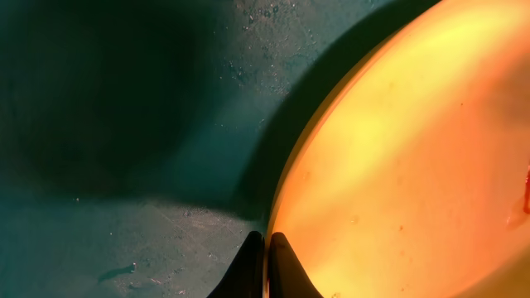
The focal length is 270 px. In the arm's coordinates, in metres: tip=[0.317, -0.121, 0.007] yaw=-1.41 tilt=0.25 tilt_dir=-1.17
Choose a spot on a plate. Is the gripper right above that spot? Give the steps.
Plate: at (397, 149)
Spot straight below the gripper: (255, 222)
Offset right in the picture: about 0.057 m
Offset up in the picture: about 0.028 m
Picture right, in the arm's axes = (cos(yaw), sin(yaw)) = (cos(-1.41), sin(-1.41)) = (0.160, -0.987)
Picture up, in the arm's axes = (-sin(yaw), cos(yaw)) = (0.987, 0.160)
Move = offset right * picture right + offset up * picture up = 0.057 * (0.160, -0.987) + 0.028 * (0.987, 0.160) = (0.037, -0.052) m
Target = tip + move = (0.317, -0.121) + (0.037, -0.052) = (0.354, -0.173) m
Distance to move = sqrt(0.037^2 + (-0.052)^2) = 0.064 m
Lined up (within 0.02 m)? 0.064 >= 0.02, so no
